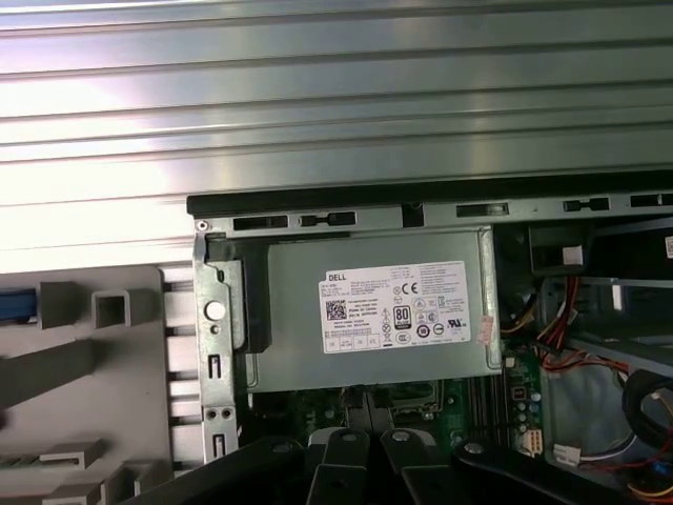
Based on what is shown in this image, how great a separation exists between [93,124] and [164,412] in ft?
0.864

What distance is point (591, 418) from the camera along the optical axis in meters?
0.371

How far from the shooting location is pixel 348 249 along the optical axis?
21.5cm

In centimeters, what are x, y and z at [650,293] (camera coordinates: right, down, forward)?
(27.8, 3.1, 36.3)

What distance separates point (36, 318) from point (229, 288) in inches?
8.99

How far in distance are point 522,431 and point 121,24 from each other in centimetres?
50.0

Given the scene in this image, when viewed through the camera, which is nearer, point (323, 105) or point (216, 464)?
point (216, 464)

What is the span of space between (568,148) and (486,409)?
24.6 cm

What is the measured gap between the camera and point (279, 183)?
371 mm

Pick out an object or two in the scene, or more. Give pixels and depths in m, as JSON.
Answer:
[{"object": "disk", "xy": [16, 305], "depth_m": 0.305}, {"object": "power box", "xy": [379, 317], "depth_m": 0.215}, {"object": "holder", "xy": [100, 390], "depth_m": 0.358}, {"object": "computer case", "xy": [216, 348], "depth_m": 0.198}]

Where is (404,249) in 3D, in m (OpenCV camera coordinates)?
(0.035, -0.004, 0.216)

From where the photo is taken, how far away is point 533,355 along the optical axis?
35.3cm

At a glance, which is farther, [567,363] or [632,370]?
[567,363]

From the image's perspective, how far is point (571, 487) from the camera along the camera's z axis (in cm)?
8.6

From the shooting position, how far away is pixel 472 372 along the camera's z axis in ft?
0.708

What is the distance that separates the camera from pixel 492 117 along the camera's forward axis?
378 mm

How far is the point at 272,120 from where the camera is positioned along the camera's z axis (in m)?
0.373

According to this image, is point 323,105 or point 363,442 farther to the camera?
point 323,105
